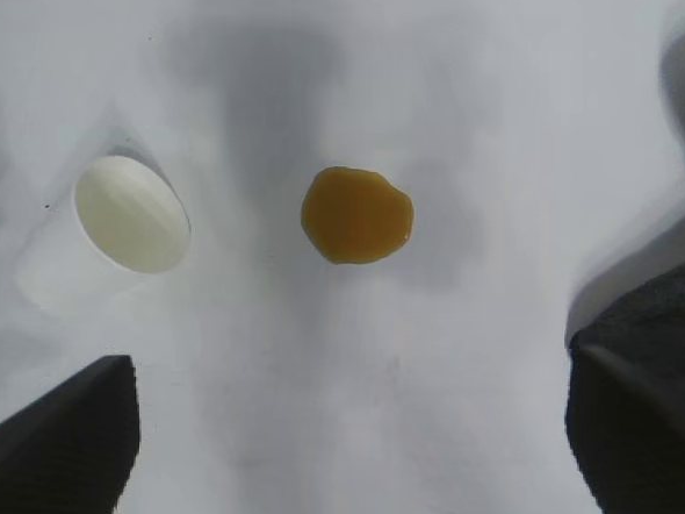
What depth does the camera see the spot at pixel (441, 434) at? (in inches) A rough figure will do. ~12 inches
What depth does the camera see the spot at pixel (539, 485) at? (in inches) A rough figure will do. ~11 inches
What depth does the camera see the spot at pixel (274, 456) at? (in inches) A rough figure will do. ~13 inches
